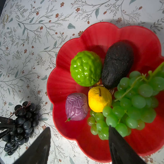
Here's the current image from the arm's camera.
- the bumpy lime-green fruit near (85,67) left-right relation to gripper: right
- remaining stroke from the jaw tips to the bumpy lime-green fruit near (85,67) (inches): 4.2
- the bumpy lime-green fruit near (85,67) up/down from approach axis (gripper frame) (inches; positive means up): +1.1
